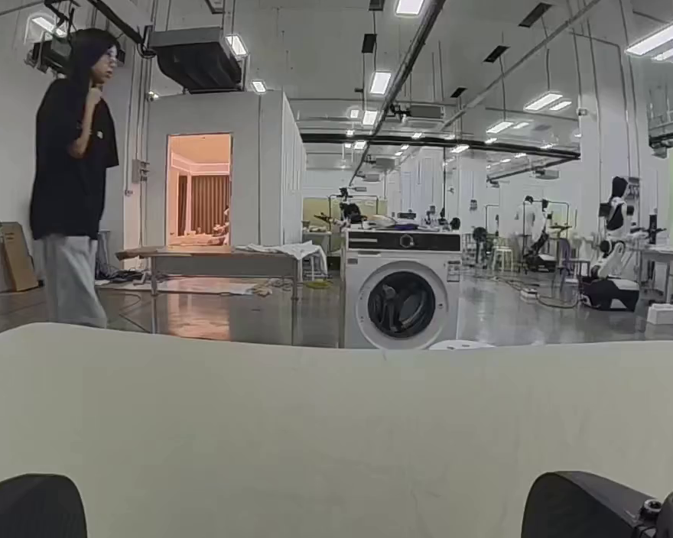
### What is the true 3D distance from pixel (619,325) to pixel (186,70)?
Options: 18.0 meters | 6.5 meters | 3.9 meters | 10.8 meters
6.5 meters

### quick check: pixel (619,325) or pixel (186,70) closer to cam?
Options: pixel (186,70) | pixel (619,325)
pixel (619,325)

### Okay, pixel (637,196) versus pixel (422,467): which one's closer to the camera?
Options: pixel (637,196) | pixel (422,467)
pixel (422,467)

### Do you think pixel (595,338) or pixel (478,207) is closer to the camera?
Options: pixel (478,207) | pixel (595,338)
pixel (595,338)

